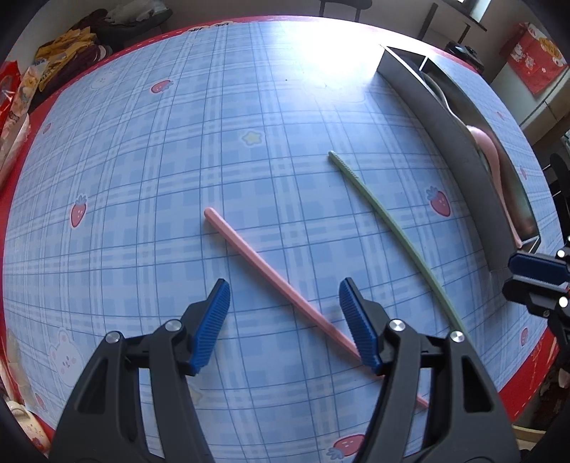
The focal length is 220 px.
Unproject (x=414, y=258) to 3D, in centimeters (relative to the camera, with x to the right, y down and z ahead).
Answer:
(9.3, 2.1, 13.7)

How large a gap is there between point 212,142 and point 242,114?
37mm

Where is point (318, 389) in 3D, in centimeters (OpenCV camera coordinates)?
(2.1, 10.0, 10.9)

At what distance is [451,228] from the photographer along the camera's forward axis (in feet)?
0.488

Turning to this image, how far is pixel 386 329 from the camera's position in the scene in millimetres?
73

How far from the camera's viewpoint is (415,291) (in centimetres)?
13.1

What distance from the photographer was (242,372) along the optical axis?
0.363ft

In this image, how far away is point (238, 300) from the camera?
124 millimetres

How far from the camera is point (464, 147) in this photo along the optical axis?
13.7 cm

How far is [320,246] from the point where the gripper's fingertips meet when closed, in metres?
0.034

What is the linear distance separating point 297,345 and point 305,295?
0.032 metres

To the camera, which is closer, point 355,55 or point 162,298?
point 162,298

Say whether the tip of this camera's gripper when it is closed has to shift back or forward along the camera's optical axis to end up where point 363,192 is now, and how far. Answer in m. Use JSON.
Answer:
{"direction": "forward", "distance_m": 0.019}

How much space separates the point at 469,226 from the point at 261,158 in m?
0.195

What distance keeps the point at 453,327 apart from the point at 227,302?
0.171m

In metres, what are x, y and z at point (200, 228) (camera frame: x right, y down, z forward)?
(-0.055, 0.000, 0.136)

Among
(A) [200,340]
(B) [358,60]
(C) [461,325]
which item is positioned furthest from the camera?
(B) [358,60]

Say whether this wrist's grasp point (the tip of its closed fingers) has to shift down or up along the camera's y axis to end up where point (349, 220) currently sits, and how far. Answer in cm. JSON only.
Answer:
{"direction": "up", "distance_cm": 4.0}

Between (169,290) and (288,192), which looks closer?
(169,290)

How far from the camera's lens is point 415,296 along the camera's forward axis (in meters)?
0.130

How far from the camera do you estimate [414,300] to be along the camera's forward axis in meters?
0.130

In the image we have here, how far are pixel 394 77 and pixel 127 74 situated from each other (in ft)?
1.177

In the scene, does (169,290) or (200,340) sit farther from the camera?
(169,290)

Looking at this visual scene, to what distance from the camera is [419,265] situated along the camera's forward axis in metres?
0.135

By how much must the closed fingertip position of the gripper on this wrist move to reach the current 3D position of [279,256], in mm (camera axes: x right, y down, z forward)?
(-3, -18, 3)

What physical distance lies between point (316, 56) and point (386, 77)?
0.091 meters

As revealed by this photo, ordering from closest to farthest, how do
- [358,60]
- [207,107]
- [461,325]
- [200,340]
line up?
[200,340], [461,325], [207,107], [358,60]
